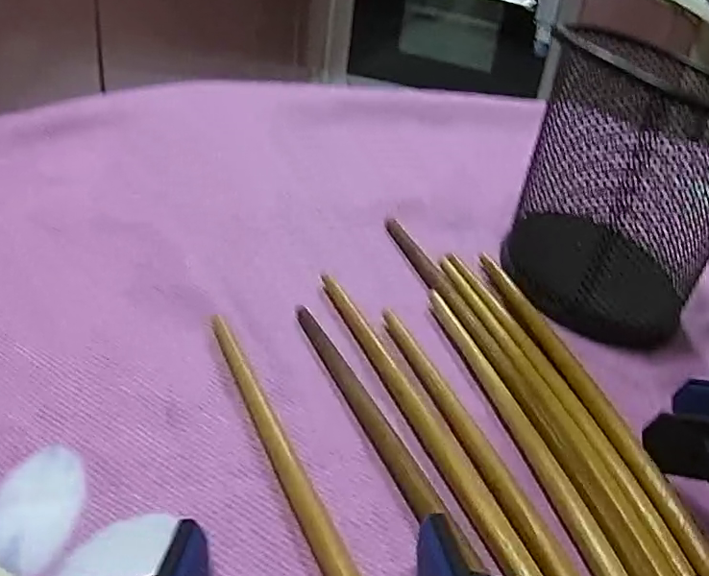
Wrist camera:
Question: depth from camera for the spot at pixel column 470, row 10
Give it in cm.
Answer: It's about 201 cm away.

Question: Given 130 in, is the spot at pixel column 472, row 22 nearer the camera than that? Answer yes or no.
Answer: yes

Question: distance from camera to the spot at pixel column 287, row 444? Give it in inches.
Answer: Approximately 6 in.

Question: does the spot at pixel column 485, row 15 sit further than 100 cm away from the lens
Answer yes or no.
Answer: yes

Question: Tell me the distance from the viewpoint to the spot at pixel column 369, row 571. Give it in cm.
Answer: That's 12 cm.

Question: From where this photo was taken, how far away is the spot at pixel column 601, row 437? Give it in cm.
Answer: 16 cm or so.

